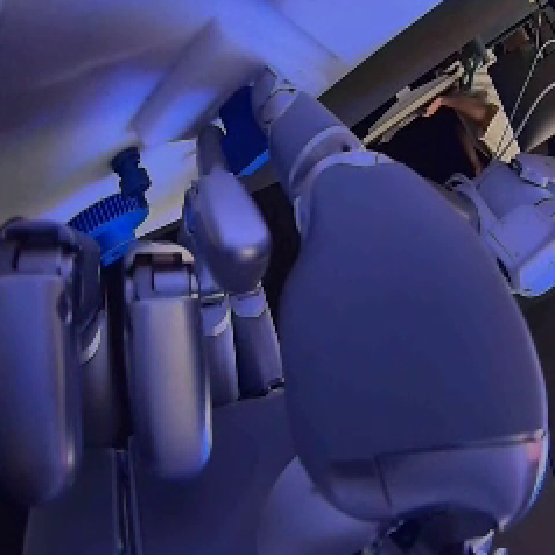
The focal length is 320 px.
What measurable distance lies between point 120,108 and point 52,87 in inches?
1.23

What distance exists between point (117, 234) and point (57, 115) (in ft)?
0.31

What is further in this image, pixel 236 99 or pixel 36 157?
pixel 236 99

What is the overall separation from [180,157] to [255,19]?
9.3cm

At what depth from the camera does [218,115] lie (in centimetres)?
13.1

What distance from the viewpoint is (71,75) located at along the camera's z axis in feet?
0.22

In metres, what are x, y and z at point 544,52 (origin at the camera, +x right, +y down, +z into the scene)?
(1.073, -0.669, 0.825)

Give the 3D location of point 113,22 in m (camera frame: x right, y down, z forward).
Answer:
(-0.042, -0.049, 0.060)

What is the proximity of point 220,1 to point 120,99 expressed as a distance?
4.3 cm

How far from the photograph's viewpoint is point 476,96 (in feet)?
4.38

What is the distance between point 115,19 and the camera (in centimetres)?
6.0

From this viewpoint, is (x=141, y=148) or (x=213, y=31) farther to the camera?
(x=141, y=148)

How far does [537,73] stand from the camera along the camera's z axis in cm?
86.7

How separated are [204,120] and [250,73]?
27mm

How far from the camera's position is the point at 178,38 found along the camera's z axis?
81 mm

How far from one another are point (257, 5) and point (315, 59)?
7.1cm

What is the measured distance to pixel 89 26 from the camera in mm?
56

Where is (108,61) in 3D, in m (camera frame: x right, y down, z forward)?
(-0.048, -0.046, 0.071)

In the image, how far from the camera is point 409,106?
4.232 ft

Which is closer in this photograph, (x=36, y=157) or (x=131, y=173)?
(x=36, y=157)

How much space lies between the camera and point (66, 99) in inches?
2.85
